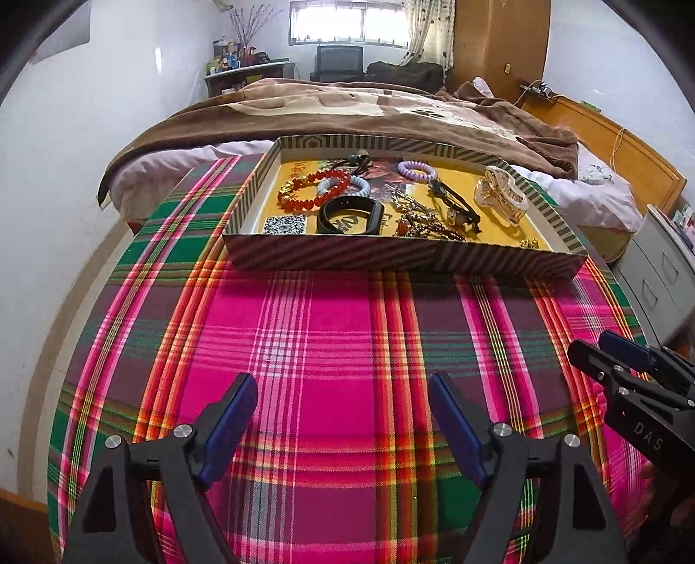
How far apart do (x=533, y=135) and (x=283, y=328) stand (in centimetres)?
149.6

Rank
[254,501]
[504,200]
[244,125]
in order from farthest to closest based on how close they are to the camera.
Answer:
[244,125]
[504,200]
[254,501]

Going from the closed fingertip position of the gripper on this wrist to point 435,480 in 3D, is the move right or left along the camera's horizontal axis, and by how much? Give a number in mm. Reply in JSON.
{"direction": "right", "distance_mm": 46}

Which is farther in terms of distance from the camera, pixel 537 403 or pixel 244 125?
pixel 244 125

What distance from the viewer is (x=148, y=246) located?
0.212 meters

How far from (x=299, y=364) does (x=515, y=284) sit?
184 mm

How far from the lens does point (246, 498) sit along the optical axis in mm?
98

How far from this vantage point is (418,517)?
95 millimetres

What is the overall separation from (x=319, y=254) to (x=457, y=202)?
18.1 cm

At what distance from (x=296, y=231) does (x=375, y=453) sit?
0.578 ft

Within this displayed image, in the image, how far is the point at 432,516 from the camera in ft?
0.310

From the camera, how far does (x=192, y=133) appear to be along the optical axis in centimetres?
49.1

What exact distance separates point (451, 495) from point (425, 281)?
0.145 m

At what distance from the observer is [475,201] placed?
0.262 meters

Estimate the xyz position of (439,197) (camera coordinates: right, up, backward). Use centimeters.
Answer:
(10.3, 11.6, -26.2)

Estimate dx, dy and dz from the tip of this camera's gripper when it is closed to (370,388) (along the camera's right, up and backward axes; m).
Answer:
(0.014, -0.011, -0.009)

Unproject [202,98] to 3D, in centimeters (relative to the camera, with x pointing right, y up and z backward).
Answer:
(-120.5, 174.4, -151.0)

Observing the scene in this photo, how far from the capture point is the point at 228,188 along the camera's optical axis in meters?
0.278

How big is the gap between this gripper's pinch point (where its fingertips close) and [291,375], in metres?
0.032

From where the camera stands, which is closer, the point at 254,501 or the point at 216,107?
the point at 254,501

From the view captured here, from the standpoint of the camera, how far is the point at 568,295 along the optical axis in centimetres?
18.9

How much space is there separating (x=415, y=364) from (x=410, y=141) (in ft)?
1.013

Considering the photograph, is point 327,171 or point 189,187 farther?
point 189,187

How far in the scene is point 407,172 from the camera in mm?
284

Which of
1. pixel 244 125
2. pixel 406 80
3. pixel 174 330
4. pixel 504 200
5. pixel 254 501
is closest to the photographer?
pixel 254 501

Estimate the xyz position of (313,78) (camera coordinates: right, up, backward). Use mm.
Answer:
(-281, 2046, -1764)

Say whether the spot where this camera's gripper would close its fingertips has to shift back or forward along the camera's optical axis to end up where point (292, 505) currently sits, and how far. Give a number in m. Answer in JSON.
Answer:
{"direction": "back", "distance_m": 0.032}
